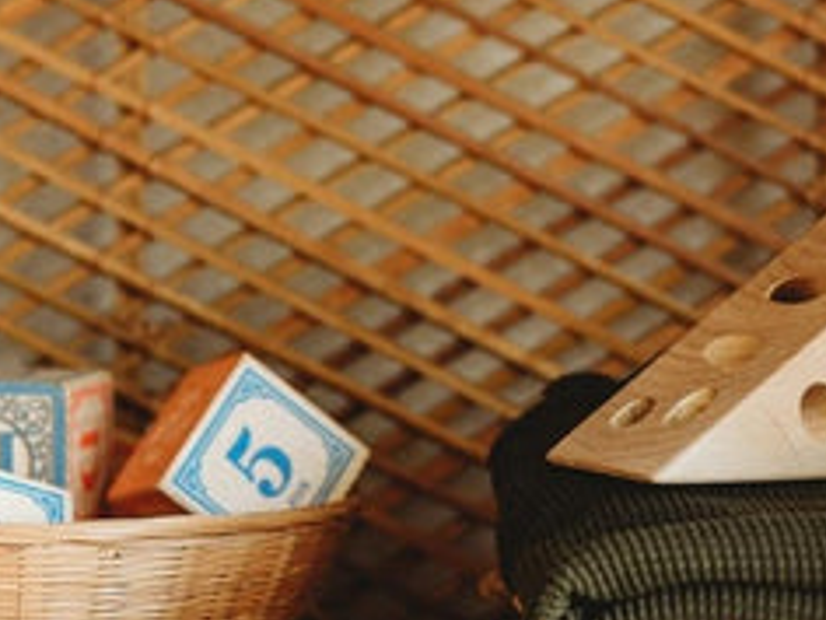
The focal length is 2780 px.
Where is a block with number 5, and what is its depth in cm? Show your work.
Pixel: (236, 446)
Endpoints: (124, 464), (351, 436)
Span in pixels = sqrt((351 - 124)^2 + (464 - 436)^2) = 229 px
Actual span ≈ 5.6 cm
Distance = focal length * actual span / span in pixels = 2780 * 5.6 / 229 = 68.0 cm
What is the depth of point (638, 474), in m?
0.621
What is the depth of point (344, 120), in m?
0.775
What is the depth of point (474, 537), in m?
0.782
